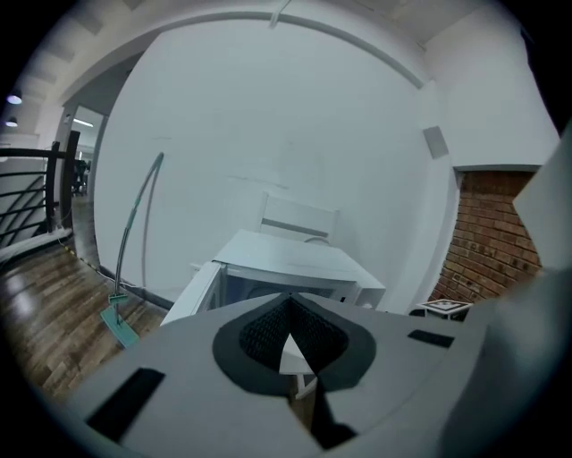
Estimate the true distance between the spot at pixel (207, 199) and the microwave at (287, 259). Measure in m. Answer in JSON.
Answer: {"result_m": 0.465}
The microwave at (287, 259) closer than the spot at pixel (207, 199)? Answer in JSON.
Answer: {"result": true}
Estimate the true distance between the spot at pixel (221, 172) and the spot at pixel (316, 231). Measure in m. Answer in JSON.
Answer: {"result_m": 0.506}
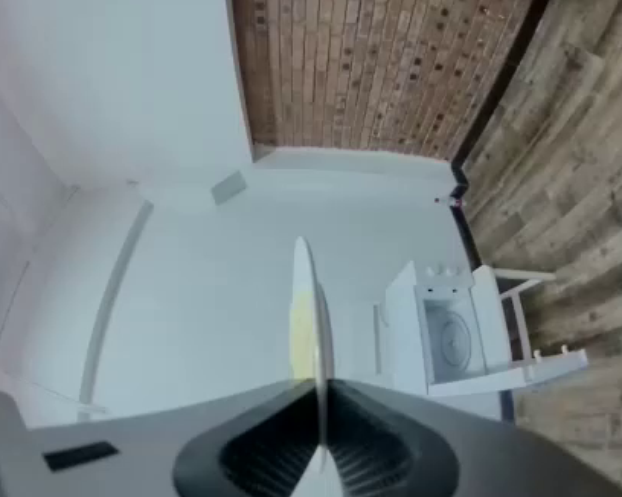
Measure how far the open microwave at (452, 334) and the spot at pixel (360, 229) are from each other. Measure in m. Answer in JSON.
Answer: {"result_m": 0.710}
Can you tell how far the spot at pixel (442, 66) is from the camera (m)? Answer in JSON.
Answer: {"result_m": 0.892}
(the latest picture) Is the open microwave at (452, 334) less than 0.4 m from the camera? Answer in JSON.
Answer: {"result": false}
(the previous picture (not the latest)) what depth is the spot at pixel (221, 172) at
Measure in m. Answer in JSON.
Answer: {"result_m": 0.542}
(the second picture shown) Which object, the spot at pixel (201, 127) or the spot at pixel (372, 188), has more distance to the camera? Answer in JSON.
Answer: {"result": "spot at pixel (372, 188)"}
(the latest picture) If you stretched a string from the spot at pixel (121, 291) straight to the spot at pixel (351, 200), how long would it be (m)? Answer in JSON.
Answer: {"result_m": 1.403}
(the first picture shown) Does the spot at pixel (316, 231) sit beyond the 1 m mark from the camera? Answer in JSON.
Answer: {"result": false}
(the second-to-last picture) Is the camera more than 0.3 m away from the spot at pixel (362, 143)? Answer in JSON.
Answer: {"result": true}
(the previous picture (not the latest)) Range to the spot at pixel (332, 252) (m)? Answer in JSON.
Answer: {"result_m": 0.506}
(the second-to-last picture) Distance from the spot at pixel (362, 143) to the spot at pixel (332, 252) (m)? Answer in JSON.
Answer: {"result_m": 0.568}
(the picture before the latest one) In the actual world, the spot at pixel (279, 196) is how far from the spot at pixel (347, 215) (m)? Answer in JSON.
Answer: {"result_m": 0.341}
